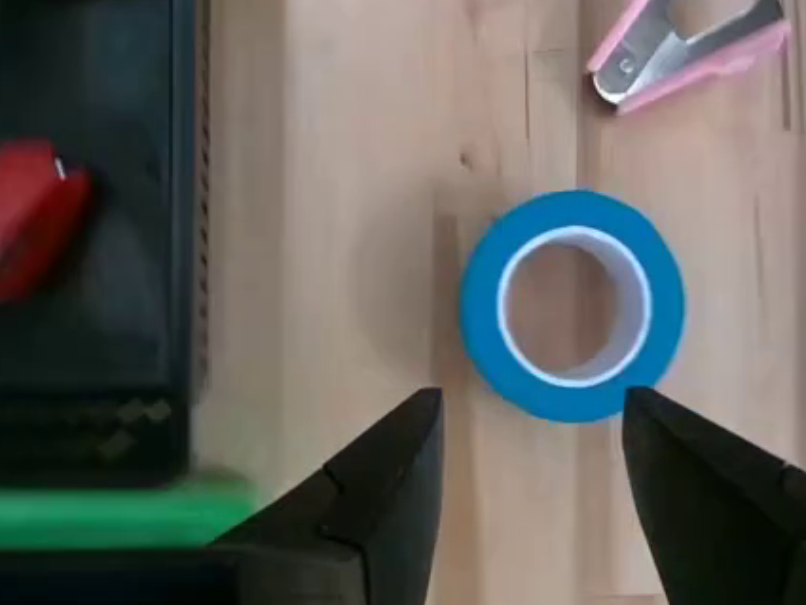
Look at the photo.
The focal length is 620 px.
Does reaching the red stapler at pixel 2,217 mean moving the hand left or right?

left

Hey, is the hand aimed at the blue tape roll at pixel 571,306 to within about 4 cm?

Yes.

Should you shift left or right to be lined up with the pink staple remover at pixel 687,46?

right

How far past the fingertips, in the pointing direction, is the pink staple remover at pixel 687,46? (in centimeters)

9.5

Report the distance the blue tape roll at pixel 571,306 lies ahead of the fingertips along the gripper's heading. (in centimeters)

7.8

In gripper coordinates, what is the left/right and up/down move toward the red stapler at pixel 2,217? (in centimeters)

left: 12.9 and up: 2.4

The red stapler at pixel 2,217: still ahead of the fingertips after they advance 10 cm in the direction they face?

No.

